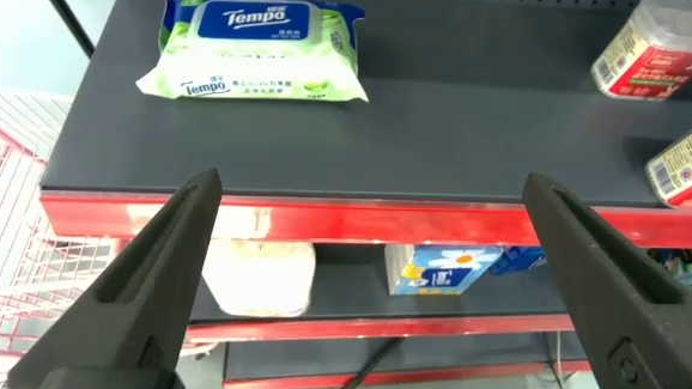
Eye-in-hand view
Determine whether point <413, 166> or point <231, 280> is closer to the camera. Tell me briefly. Point <413, 166> is nearer the lens.
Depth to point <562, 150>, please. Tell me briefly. The depth is 0.390m.
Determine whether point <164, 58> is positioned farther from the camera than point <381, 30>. No
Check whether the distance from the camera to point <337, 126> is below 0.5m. Yes
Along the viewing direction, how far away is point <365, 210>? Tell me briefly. Point <365, 210> sits about 0.336m away.
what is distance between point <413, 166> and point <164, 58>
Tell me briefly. I get 0.238m.
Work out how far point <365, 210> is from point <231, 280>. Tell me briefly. It comes to 0.321m.
